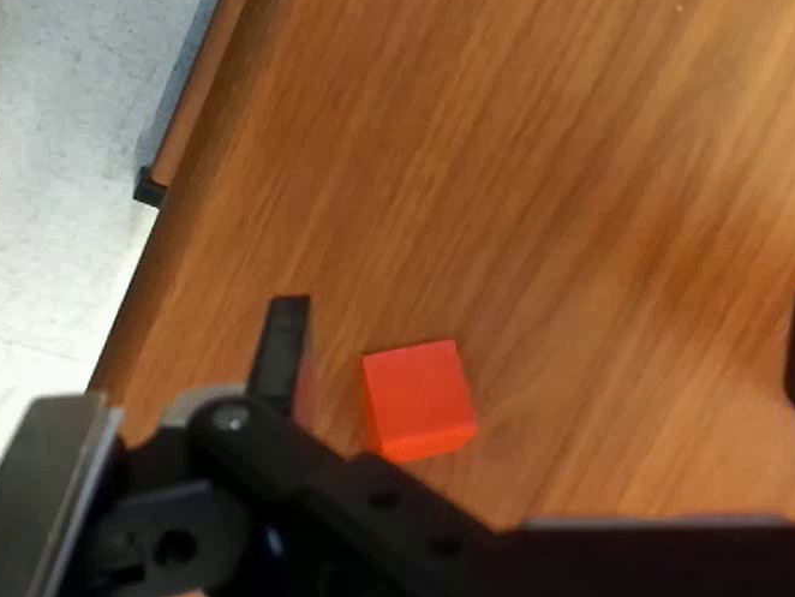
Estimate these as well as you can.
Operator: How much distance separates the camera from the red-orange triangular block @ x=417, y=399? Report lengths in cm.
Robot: 25.5
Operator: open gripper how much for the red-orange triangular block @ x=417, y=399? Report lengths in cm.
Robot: 3.1
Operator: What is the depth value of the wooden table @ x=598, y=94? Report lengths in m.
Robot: 0.250
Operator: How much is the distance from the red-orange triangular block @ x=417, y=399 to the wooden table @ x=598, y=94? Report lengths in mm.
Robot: 102
